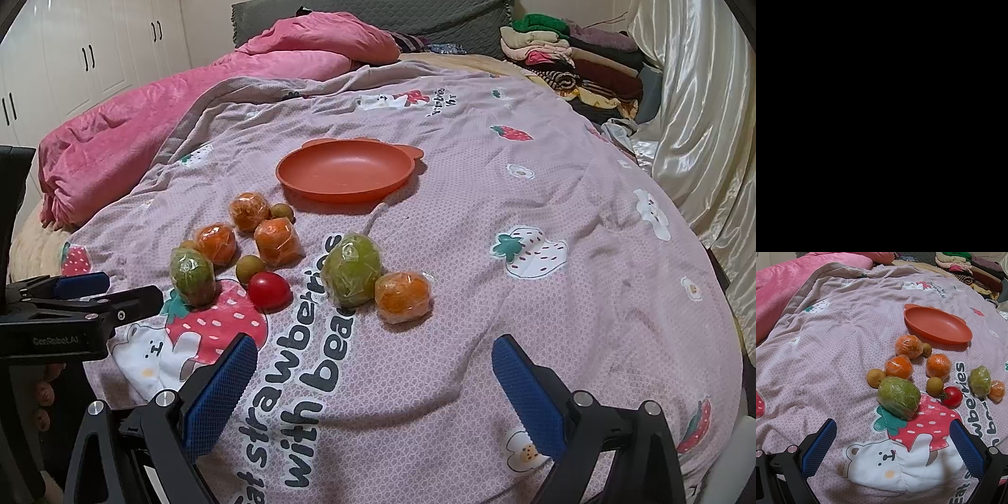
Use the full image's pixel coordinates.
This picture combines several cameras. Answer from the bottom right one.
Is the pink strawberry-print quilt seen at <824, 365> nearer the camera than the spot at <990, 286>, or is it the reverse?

the pink strawberry-print quilt seen at <824, 365>

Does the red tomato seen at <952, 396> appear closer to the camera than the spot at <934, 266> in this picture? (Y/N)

Y

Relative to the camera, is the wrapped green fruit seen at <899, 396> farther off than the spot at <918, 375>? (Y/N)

N

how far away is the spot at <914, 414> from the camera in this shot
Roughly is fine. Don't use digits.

seventeen centimetres

